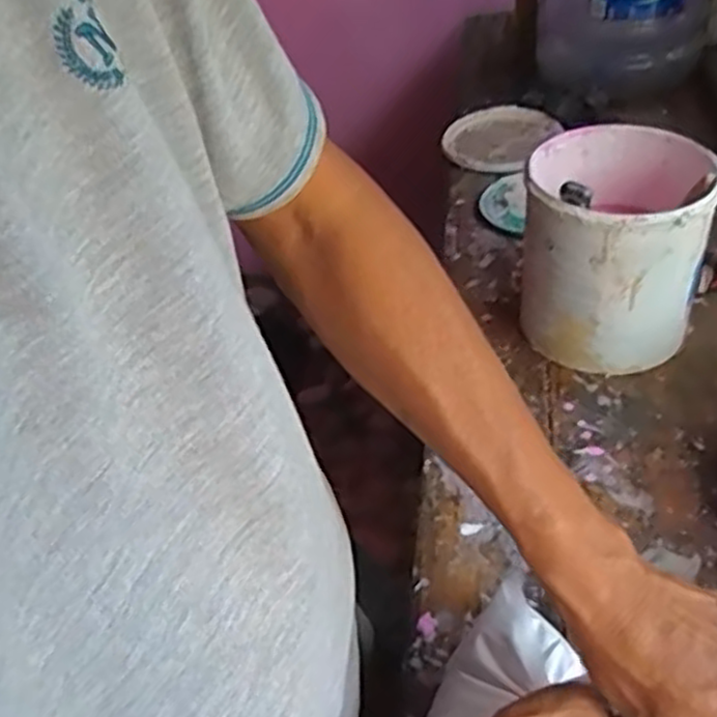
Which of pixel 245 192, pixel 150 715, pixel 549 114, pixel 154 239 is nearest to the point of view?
pixel 154 239

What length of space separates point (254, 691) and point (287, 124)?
0.726ft

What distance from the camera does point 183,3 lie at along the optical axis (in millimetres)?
260

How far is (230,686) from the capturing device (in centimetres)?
28.3

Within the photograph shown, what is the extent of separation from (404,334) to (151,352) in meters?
0.13

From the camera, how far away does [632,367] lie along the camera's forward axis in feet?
2.52

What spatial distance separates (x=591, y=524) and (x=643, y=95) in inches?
42.12

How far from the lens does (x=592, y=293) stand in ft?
2.34

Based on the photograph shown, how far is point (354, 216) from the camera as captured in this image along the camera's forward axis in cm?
35.0

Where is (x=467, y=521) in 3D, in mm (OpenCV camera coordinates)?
(94, 141, 658)

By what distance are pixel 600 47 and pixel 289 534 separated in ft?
3.74

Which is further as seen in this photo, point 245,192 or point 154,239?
point 245,192

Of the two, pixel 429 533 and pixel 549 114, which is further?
pixel 549 114

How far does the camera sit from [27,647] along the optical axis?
0.772ft

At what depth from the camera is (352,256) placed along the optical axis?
349 millimetres

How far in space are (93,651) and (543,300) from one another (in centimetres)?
61.2

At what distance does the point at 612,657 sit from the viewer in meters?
0.33

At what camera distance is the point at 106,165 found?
225 millimetres

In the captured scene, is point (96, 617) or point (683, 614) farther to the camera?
point (683, 614)

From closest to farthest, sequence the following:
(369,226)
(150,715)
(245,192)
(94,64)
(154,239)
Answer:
(94,64) → (154,239) → (150,715) → (245,192) → (369,226)

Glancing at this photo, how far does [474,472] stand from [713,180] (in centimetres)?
48.3

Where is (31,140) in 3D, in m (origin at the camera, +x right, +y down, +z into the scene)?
(-0.089, -0.059, 0.211)

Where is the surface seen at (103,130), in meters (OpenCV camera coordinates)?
(-0.073, -0.065, 0.221)
